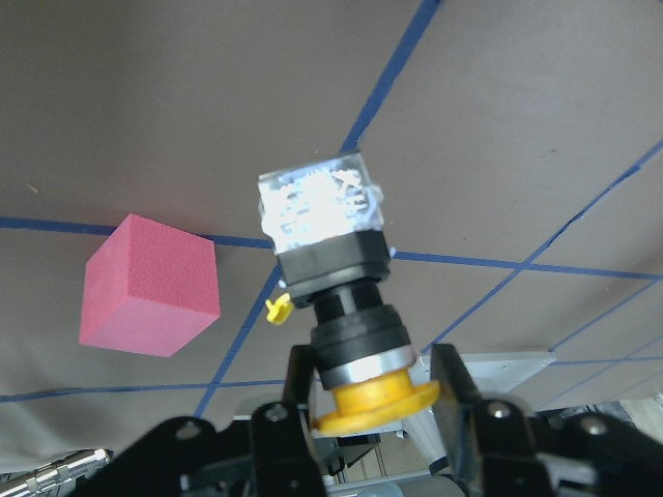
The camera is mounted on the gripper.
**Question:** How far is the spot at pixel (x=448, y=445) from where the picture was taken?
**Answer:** 123 millimetres.

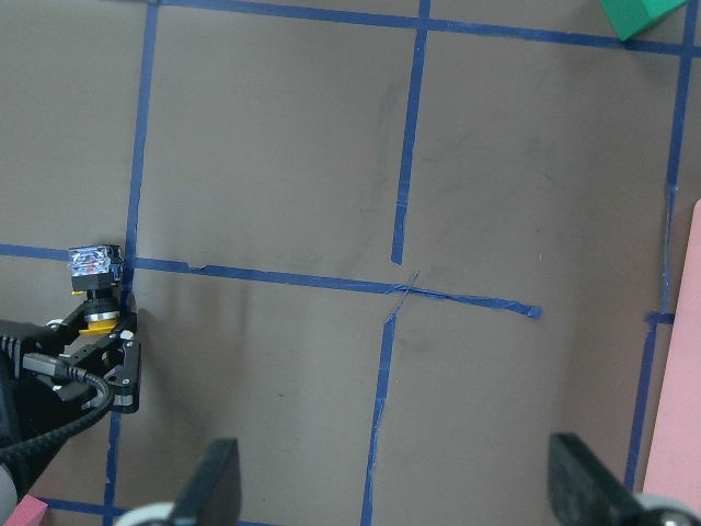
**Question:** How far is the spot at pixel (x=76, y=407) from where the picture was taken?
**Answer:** 349 millimetres.

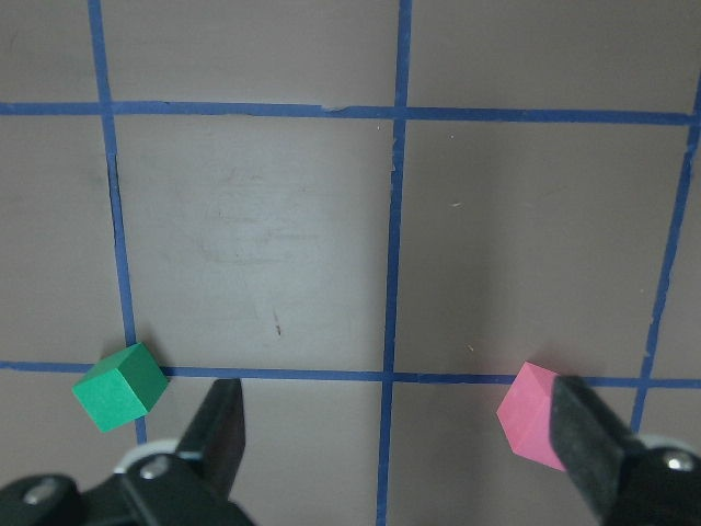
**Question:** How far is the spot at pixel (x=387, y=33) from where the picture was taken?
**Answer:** 396 millimetres.

